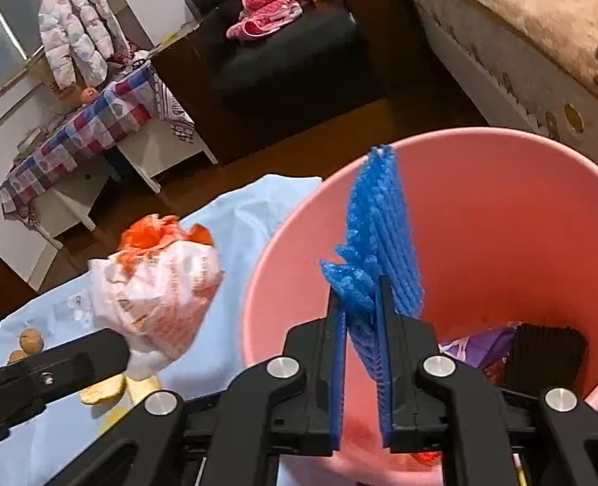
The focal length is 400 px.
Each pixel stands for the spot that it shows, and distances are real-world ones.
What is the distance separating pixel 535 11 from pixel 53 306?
70.8 cm

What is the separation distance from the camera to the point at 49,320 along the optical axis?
430mm

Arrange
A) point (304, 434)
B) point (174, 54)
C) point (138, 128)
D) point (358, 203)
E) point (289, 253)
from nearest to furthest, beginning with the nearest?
1. point (304, 434)
2. point (358, 203)
3. point (289, 253)
4. point (174, 54)
5. point (138, 128)

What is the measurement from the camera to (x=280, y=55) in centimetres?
124.0

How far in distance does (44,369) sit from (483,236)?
0.28 m

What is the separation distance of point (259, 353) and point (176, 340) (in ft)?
0.22

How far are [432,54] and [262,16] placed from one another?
653 mm

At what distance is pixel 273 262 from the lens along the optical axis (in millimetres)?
257

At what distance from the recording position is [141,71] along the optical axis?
52.25 inches

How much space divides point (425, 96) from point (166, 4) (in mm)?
1388

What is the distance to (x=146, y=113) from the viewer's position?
57.36 inches

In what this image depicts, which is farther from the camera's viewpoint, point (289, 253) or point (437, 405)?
point (289, 253)

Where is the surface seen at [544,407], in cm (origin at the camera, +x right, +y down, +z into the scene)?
(4.7, 3.5, 6.3)

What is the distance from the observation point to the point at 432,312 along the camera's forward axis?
33.8 cm

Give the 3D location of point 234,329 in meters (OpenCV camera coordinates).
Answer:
(-0.047, 0.063, 0.282)

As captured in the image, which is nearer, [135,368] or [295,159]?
[135,368]

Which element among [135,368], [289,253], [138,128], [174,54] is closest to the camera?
[135,368]

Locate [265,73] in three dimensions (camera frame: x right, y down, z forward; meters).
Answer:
(-0.127, -0.574, 1.276)

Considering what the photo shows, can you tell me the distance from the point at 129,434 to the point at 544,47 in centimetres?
48.0

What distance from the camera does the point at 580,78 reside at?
288mm

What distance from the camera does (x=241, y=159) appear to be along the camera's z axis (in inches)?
62.06

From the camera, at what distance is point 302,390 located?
7.9 centimetres
